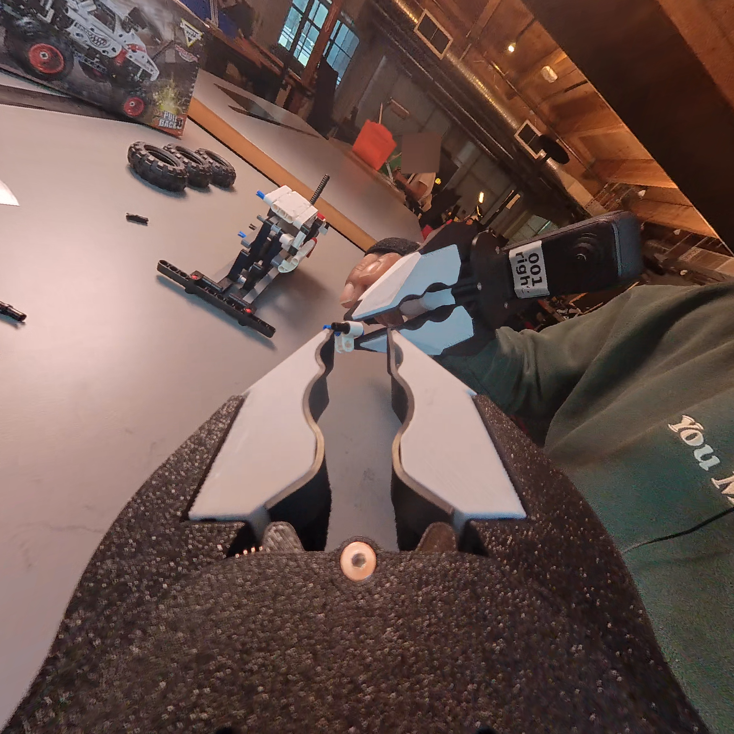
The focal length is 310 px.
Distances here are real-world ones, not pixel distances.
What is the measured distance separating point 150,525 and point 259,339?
0.733 feet

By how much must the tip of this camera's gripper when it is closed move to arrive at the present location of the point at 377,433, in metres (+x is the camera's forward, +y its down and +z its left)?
(0.128, 0.075, -0.009)

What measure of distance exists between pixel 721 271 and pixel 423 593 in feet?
21.145

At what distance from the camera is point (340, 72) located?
4.680 m

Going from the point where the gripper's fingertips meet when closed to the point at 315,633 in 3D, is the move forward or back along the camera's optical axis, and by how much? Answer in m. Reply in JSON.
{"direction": "back", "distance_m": 0.109}

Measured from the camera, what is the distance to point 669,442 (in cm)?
22.2

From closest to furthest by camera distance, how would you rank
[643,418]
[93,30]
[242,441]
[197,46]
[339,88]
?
[242,441]
[643,418]
[93,30]
[197,46]
[339,88]

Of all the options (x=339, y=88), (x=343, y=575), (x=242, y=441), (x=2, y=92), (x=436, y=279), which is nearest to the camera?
(x=343, y=575)

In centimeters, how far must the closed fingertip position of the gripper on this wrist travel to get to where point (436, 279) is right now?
7.5

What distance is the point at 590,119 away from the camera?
455.7cm

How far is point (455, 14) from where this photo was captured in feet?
15.130

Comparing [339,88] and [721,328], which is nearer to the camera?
[721,328]

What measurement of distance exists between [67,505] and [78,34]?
48.9 cm

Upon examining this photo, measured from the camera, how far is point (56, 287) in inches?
7.46

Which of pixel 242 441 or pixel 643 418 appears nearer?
pixel 242 441

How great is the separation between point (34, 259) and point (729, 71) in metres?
4.864

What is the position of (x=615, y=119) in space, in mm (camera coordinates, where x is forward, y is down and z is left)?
(4193, -3370, -3381)

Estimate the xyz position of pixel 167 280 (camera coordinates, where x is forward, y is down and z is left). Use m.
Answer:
(0.252, -0.071, 0.163)

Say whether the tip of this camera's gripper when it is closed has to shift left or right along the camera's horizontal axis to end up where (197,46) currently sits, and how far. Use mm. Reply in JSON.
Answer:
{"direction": "left", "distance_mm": 222}

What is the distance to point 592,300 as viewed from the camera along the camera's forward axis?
3671 millimetres

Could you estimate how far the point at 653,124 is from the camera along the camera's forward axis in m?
3.150

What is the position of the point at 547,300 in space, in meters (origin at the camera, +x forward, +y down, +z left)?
(3.719, -0.806, -2.177)

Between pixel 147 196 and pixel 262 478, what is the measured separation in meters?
0.376

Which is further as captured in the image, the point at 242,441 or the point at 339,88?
the point at 339,88

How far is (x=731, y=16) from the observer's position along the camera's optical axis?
2529 mm

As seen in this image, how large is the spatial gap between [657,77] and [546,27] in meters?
1.152

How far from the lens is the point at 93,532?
0.418 feet
